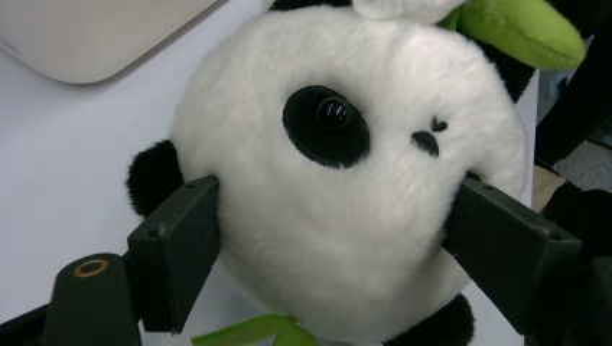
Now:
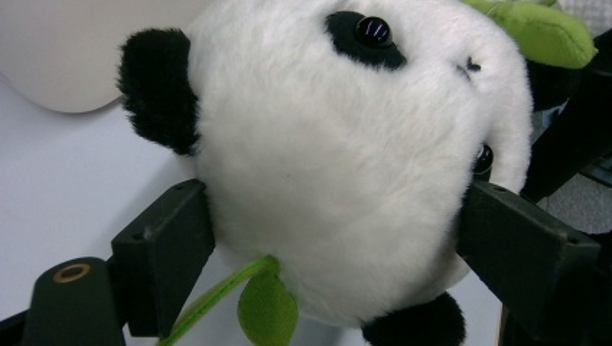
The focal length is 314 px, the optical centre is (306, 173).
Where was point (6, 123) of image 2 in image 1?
[14, 98]
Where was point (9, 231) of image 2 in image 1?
[29, 205]
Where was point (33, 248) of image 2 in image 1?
[55, 221]
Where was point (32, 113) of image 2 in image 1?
[39, 87]
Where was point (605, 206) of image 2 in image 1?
out of view
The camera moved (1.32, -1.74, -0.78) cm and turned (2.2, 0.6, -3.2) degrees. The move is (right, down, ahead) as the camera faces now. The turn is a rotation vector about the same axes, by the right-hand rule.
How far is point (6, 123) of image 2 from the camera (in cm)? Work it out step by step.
Match in image 1: (14, 98)
Lens distortion: small
Without the rotation = (14, 98) rotated by (-2.2, -0.6, 3.2) degrees = (15, 94)
Parallax in y = 94 - 123 = -29 px
Pixels from centre = 94 - 173 = -79 px
Depth = (focal length * move down - pixels from centre * move ahead) / parallax = (314 * (-1.74) - (-79) * (-0.78)) / (-29) = (-546.36 - 61.62) / (-29) = -607.98 / (-29) = 21.0 cm
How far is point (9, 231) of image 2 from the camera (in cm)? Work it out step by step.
Match in image 1: (29, 205)
Lens distortion: small
Without the rotation = (29, 205) rotated by (-2.2, -0.6, 3.2) degrees = (20, 202)
Parallax in y = 202 - 231 = -29 px
Pixels from centre = 202 - 173 = 29 px
Depth = (focal length * move down - pixels from centre * move ahead) / parallax = (314 * (-1.74) - 29 * (-0.78)) / (-29) = (-546.36 - (-22.62)) / (-29) = -523.74 / (-29) = 18.1 cm
